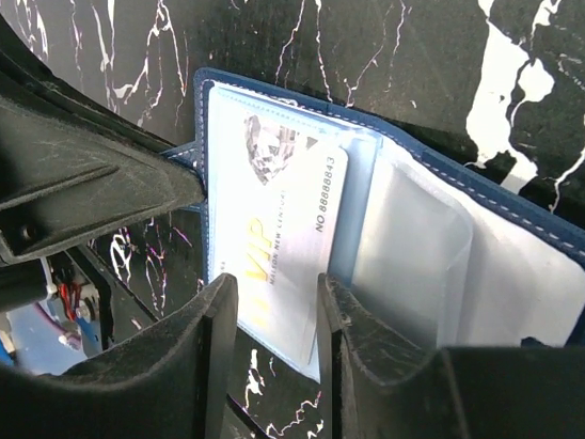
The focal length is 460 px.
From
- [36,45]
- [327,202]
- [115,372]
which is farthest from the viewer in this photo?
[36,45]

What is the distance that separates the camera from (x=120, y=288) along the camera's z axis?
0.319m

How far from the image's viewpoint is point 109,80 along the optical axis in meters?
0.248

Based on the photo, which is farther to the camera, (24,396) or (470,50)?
(470,50)

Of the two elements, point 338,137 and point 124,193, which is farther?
point 124,193

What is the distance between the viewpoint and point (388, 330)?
0.308 ft

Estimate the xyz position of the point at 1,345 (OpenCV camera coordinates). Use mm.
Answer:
(-455, 197, 718)

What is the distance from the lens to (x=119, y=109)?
0.249m

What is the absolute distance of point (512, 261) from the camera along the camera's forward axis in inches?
4.18

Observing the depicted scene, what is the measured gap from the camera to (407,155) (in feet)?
0.405

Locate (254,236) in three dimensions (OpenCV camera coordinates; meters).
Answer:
(-0.014, 0.006, 0.169)

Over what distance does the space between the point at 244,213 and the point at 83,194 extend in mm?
68

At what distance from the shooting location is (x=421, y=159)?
0.122 meters

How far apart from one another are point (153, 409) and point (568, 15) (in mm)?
107

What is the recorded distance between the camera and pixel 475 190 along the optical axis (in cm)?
11.3

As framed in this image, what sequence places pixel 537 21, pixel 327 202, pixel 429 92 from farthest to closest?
1. pixel 327 202
2. pixel 429 92
3. pixel 537 21

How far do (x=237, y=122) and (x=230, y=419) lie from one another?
176mm

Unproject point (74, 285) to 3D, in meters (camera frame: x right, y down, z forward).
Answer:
(-0.179, 0.054, 0.378)

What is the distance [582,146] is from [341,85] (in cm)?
6.8

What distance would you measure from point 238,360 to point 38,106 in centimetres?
14.0

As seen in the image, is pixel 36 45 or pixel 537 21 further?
pixel 36 45

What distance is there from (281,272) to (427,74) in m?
0.082

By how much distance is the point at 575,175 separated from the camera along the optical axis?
0.329 feet
